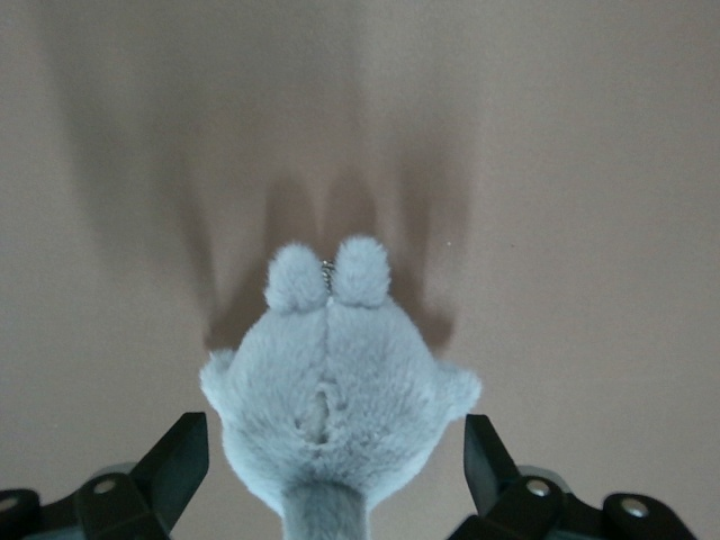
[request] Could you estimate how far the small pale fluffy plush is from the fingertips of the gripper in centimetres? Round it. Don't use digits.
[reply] Three centimetres.
